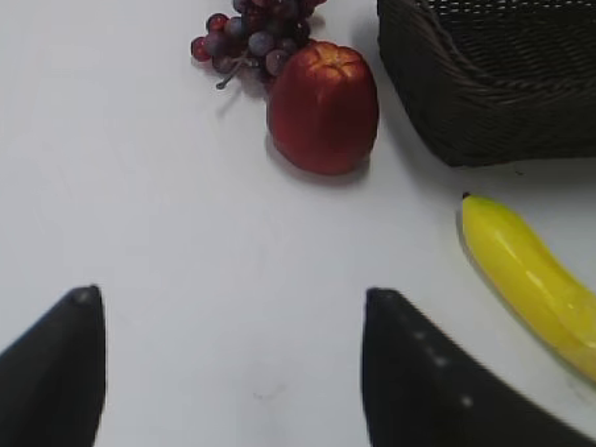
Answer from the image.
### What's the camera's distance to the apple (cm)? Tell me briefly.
Maybe 40.2 cm.

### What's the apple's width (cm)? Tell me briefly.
7.3 cm, roughly.

